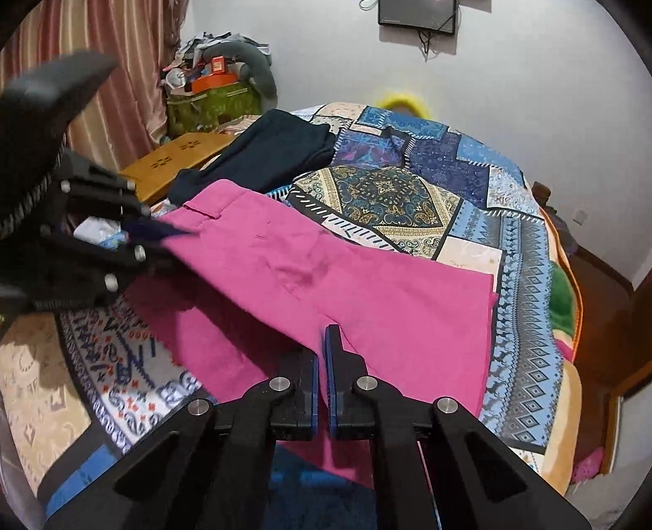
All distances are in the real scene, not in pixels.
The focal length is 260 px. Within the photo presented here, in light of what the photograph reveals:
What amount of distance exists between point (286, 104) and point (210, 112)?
1.734 feet

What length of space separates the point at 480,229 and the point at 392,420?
1.265 ft

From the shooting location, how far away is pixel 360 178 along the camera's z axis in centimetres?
40.3

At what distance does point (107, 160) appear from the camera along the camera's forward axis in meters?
1.08

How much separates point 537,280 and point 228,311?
1.216ft

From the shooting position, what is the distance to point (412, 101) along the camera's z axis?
3.784 ft

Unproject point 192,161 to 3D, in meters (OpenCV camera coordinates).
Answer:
(-0.401, -0.317, 0.660)

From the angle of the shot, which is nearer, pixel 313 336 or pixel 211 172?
pixel 313 336

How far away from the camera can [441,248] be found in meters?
0.33

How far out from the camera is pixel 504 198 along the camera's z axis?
1.311 feet

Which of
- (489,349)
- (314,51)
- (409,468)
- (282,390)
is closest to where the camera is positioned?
(409,468)

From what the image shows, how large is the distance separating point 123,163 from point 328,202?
167.5 centimetres

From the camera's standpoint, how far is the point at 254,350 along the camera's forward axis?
0.481 ft

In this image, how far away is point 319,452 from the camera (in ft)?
0.38

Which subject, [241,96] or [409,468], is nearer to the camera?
[409,468]

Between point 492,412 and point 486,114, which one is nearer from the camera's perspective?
point 492,412

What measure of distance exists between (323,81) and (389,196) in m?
1.37

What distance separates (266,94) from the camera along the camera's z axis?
1433mm

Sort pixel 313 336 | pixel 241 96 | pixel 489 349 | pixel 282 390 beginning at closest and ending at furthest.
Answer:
1. pixel 282 390
2. pixel 313 336
3. pixel 489 349
4. pixel 241 96

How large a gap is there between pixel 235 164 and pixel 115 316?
0.40m

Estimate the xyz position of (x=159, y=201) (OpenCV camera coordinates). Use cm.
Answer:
(-45.2, -17.7, 58.2)

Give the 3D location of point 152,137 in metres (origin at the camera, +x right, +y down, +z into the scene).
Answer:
(-1.175, -0.888, 1.306)

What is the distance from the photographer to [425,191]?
394 millimetres
